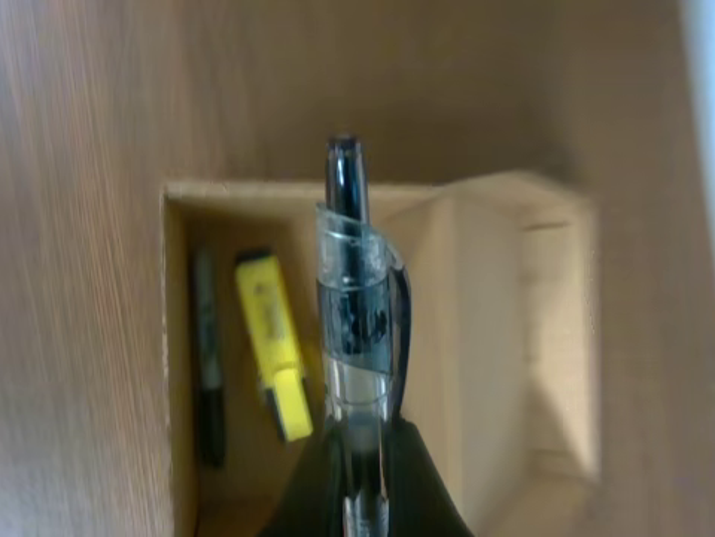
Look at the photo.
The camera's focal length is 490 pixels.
Say which is more distant from the camera: the spot at [178, 126] or the spot at [705, 375]. Reply in plain English. -> the spot at [705, 375]
delta depth the spot at [693, 324] vs the spot at [465, 455]? Reply in plain English. -> Something like 6.7 cm.
How much is the distance from the spot at [465, 455] to the spot at [705, 375]? Reply in plain English. -> 25.4 cm
Guess how far the spot at [474, 33] is from the lens. Reply in plain English. -> About 40.3 cm.
